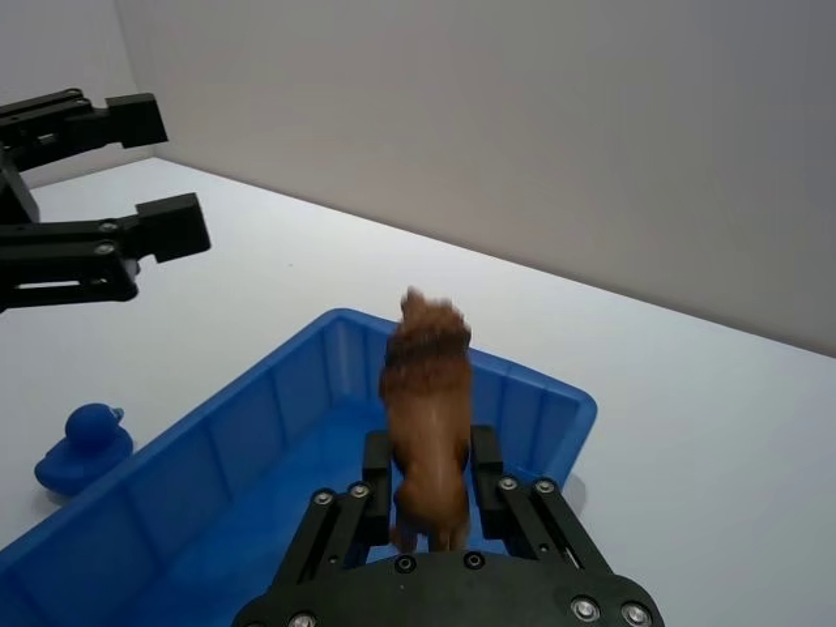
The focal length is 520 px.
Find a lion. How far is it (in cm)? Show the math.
Location: (429, 417)
Edge pixels: (388, 419), (470, 419)
Size in pixels = 470 - 388 = 82 px
Real size: about 2.7 cm
Depth = focal length * real size / size in pixels = 520 * 2.7 / 82 = 17.1 cm
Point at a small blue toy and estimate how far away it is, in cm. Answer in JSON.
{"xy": [82, 448], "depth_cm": 30.0}
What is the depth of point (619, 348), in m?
0.42
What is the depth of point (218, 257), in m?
0.55
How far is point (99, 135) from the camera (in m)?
0.20
